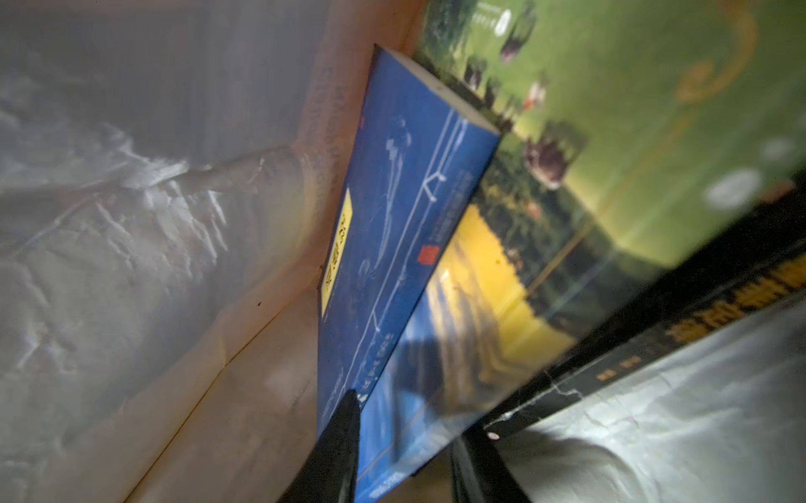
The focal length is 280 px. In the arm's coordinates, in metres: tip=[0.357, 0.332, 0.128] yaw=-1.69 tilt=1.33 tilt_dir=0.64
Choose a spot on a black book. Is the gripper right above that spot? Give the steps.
Black book: at (698, 313)
Where the gripper would land: (400, 407)
Offset right in the image ≈ 0.045 m
Offset up in the image ≈ 0.029 m
Image right, in the arm's axes = (cos(yaw), sin(yaw)) = (cos(-1.69), sin(-1.69)) = (-0.119, -0.993)
Image up, in the arm's axes = (-sin(yaw), cos(yaw)) = (0.993, -0.119)
Move = offset right * image right + offset up * image up = 0.045 * (-0.119, -0.993) + 0.029 * (0.993, -0.119) = (0.023, -0.048) m
Target = tip + move = (0.357, 0.332) + (0.023, -0.048) = (0.380, 0.284) m
Length of the move = sqrt(0.023^2 + (-0.048)^2) = 0.053 m
Lined up (within 0.02 m)? 0.053 >= 0.02, so no
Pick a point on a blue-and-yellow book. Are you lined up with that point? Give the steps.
Blue-and-yellow book: at (458, 348)
Where the gripper would land: (400, 407)
Offset right in the image ≈ 0.036 m
Offset up in the image ≈ 0.018 m
Image right, in the arm's axes = (cos(yaw), sin(yaw)) = (cos(-1.69), sin(-1.69)) = (-0.119, -0.993)
Image up, in the arm's axes = (-sin(yaw), cos(yaw)) = (0.993, -0.119)
Move = offset right * image right + offset up * image up = 0.036 * (-0.119, -0.993) + 0.018 * (0.993, -0.119) = (0.014, -0.038) m
Target = tip + move = (0.357, 0.332) + (0.014, -0.038) = (0.371, 0.294) m
Length of the move = sqrt(0.014^2 + (-0.038)^2) = 0.040 m
Lined up (within 0.02 m)? 0.040 >= 0.02, so no
